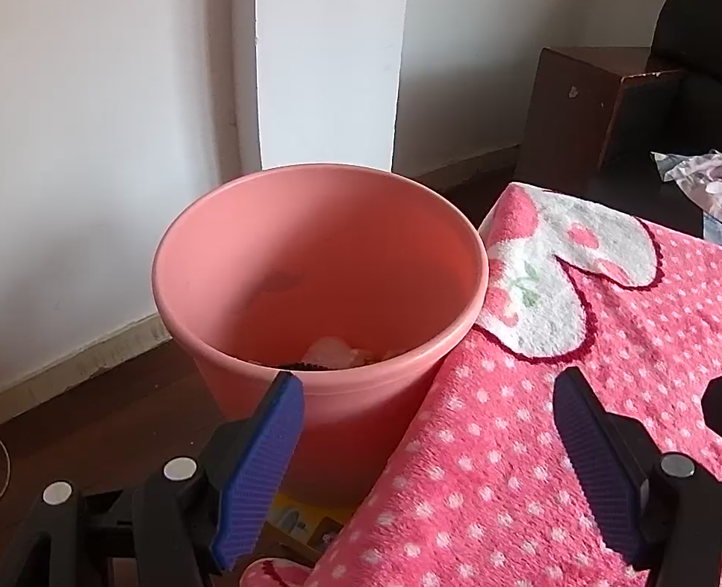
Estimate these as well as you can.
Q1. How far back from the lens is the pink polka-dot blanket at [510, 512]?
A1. The pink polka-dot blanket at [510, 512] sits about 20.3 cm away.

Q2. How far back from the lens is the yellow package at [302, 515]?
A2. The yellow package at [302, 515] sits about 39.8 cm away.

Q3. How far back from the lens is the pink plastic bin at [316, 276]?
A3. The pink plastic bin at [316, 276] sits about 44.9 cm away.

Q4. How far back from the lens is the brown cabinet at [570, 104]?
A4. The brown cabinet at [570, 104] sits about 75.8 cm away.

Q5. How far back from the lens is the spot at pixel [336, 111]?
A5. The spot at pixel [336, 111] sits about 73.0 cm away.

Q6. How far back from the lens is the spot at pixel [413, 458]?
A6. The spot at pixel [413, 458] sits about 22.1 cm away.

